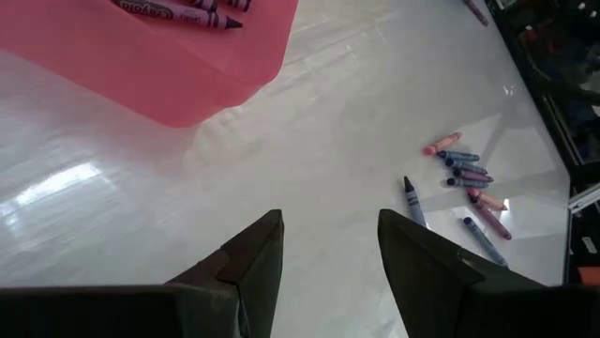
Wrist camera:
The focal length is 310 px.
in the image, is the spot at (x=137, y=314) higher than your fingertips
No.
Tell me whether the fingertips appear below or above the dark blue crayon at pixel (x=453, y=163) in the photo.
The fingertips appear below the dark blue crayon at pixel (x=453, y=163) in the photo.
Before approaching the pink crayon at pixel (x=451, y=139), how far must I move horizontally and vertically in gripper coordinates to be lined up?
In the gripper's own frame, pointing the fingers straight at the pink crayon at pixel (x=451, y=139) calls for a shift of 15.9 cm right and 2.9 cm down.
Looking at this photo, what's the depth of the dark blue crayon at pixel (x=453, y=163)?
About 32.4 cm from the camera.
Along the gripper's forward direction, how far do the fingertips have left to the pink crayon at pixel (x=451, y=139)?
24.1 cm from the fingertips.
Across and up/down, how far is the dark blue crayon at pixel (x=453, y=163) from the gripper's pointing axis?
The gripper should go 15.0 cm right and 4.8 cm down.
